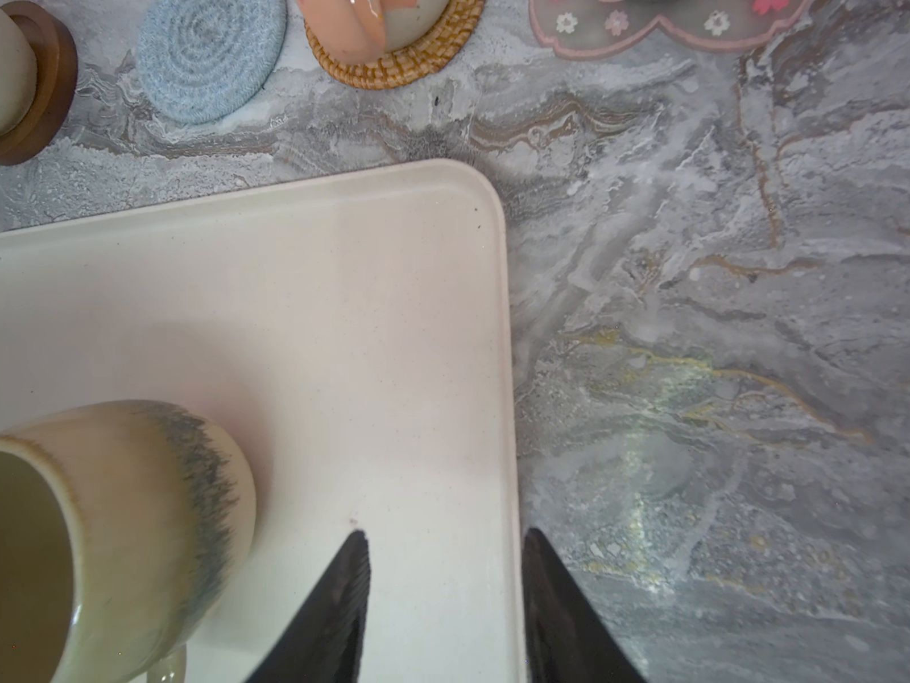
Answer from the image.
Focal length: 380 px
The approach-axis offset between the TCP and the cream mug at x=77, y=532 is 0.016 m.
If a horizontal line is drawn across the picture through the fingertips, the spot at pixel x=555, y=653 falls below it.
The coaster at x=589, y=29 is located 0.219 m from the end effector's fingertips.
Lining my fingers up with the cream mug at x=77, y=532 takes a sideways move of 0.107 m to the left.
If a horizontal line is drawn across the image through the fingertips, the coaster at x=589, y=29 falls above it.
